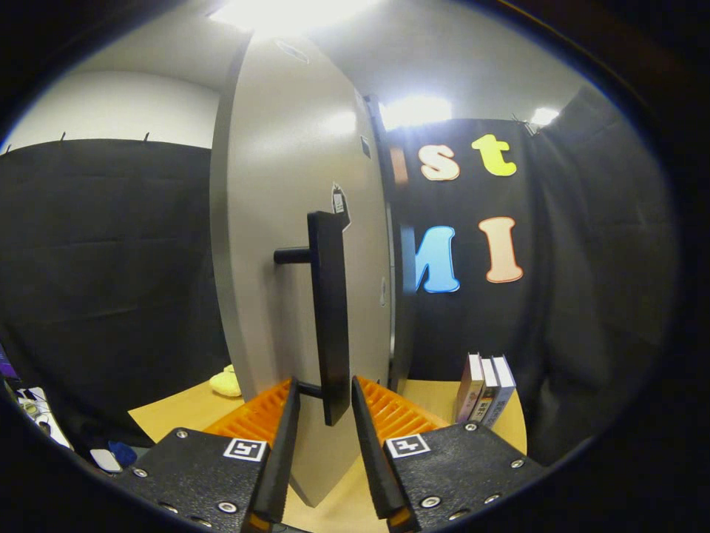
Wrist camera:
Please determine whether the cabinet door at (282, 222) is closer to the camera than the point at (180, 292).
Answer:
Yes
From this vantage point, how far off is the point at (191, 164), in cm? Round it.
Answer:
From the viewpoint of this photo, the point at (191, 164) is 107 centimetres away.
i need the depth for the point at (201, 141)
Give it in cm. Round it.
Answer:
From the lens, the point at (201, 141) is about 115 centimetres away.
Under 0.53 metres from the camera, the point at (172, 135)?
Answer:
No
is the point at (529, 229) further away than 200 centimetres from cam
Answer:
No
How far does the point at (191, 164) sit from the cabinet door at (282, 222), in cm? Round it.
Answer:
Going straight from the cabinet door at (282, 222) to the point at (191, 164) covers 145 centimetres.
